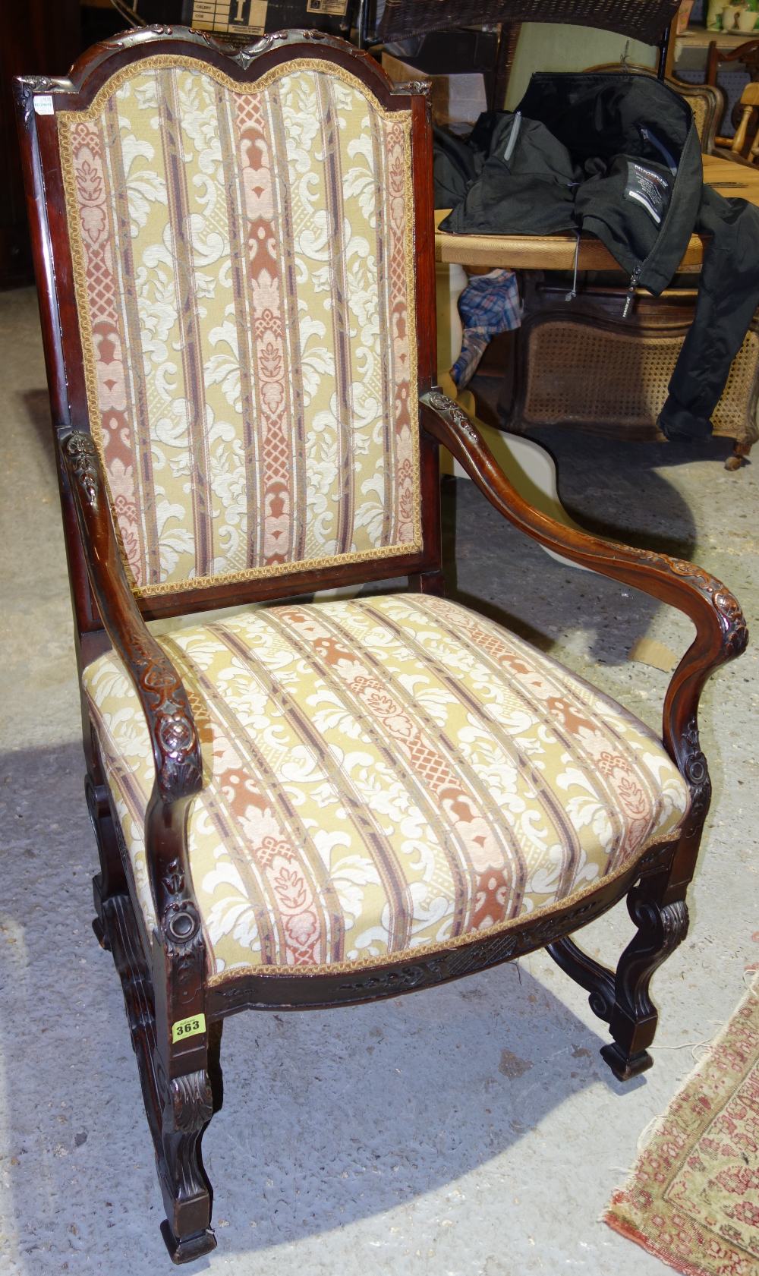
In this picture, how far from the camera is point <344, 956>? That's 152.8 cm.
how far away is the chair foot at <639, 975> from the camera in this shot About 179.6 cm from the camera.
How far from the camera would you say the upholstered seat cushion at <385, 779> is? It's 159.4 cm away.
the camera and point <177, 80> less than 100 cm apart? no
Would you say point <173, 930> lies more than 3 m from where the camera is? no
